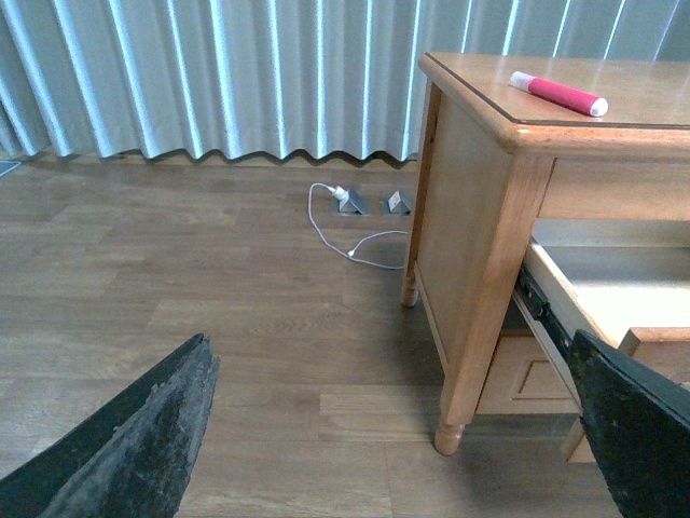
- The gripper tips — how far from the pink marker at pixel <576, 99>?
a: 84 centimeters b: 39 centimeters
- b
